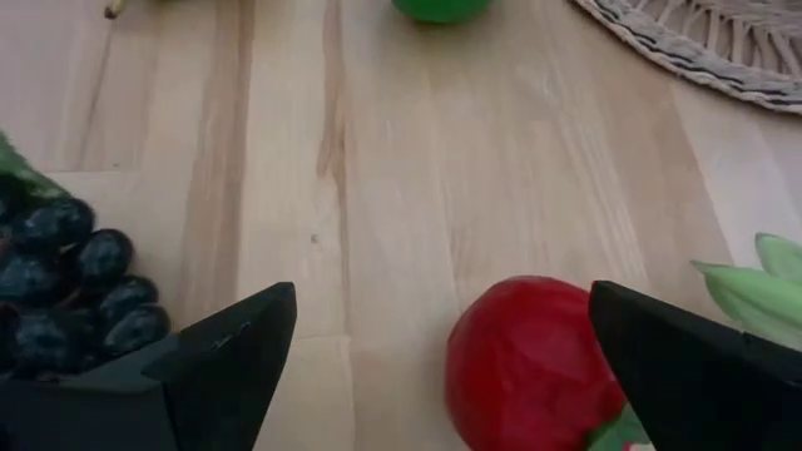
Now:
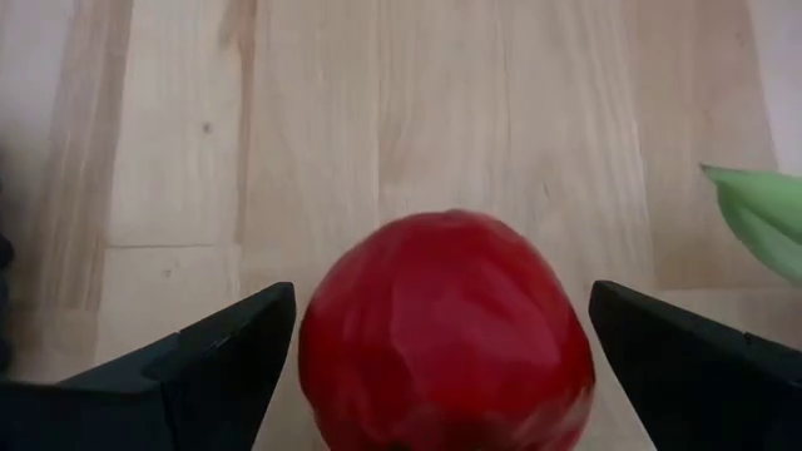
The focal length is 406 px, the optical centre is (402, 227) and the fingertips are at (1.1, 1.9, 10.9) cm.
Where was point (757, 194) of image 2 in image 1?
[735, 282]
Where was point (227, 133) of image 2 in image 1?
[330, 242]
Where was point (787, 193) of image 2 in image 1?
[752, 281]
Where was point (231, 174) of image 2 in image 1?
[336, 276]
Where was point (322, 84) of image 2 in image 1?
[402, 203]
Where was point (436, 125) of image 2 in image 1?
[492, 235]
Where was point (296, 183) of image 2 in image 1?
[390, 281]
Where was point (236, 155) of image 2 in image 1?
[339, 260]
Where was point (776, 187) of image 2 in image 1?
[746, 277]
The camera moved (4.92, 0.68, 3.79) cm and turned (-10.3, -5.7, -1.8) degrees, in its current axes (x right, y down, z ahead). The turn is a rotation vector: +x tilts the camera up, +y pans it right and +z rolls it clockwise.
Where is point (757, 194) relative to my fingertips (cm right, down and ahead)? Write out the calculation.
Match in image 1: (735, 282)
Lens distortion: small
Corrected for the turn = (735, 282) rotated by (10.3, 5.7, 1.8) degrees = (803, 222)
Shift in x = 803 - 757 = 46 px
Pixels from centre = 803 - 402 = 401 px
Depth = (focal length × move right - pixels from centre × move ahead) / shift = (406 × 4.92 - 401 × 3.79) / 46 = (1997.52 - 1519.79) / 46 = 477.73 / 46 = 10.4 cm
Right of the camera = (x - centre x) × depth / focal length = (757 - 402) × 10.4 / 406 = 9.1 cm
Down from the camera = (y - centre y) × depth / focal length = (194 - 227) × 10.4 / 406 = -0.8 cm
Offset = (right, down, depth) - fingertips = (9.1, -0.8, 10.4) - (1.1, 1.9, 10.9) = (8.0, -2.7, -0.5) cm
Between the fingers? no
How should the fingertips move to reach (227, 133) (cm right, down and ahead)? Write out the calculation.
Match in image 1: (330, 242)
Lens distortion: small
Corrected for the turn = (330, 242) rotated by (10.3, 5.7, 1.8) degrees = (371, 167)
Shift in x = 371 - 227 = 144 px
Pixels from centre = 371 - 402 = -31 px
Depth = (focal length × move right - pixels from centre × move ahead) / shift = (406 × 4.92 - (-31) × 3.79) / 144 = (1997.52 - (-117.49)) / 144 = 2115.01 / 144 = 14.7 cm
Right of the camera = (x - centre x) × depth / focal length = (227 - 402) × 14.7 / 406 = -6.3 cm
Down from the camera = (y - centre y) × depth / focal length = (133 - 227) × 14.7 / 406 = -3.4 cm
Offset = (right, down, depth) - fingertips = (-6.3, -3.4, 14.7) - (1.1, 1.9, 10.9) = (-7.4, -5.3, 3.8) cm
Between the fingers? no
